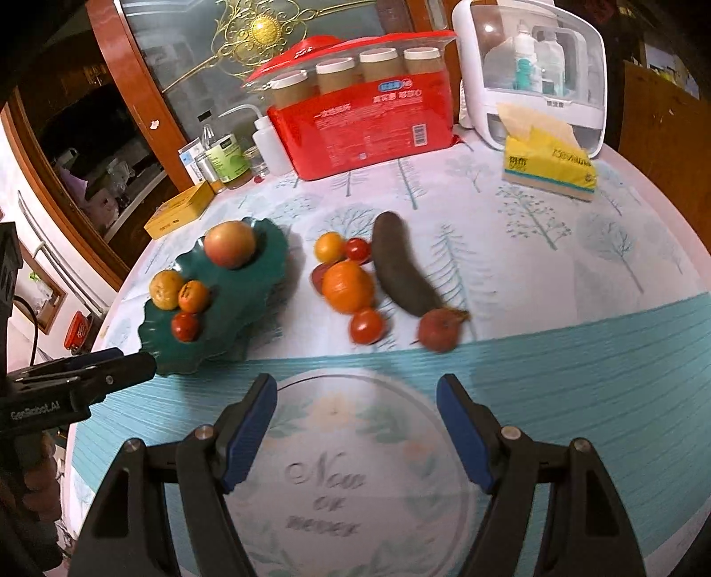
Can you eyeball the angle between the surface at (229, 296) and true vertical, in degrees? 88 degrees
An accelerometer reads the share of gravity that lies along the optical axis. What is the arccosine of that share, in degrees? 42 degrees
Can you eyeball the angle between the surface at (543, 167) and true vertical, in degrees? 4 degrees
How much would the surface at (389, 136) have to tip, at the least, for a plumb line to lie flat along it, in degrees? 9 degrees
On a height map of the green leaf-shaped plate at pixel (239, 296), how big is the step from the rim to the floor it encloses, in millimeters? 18 mm
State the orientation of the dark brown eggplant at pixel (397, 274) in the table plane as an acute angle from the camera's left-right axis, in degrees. 80 degrees
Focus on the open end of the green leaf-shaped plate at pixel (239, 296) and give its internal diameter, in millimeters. 225 mm
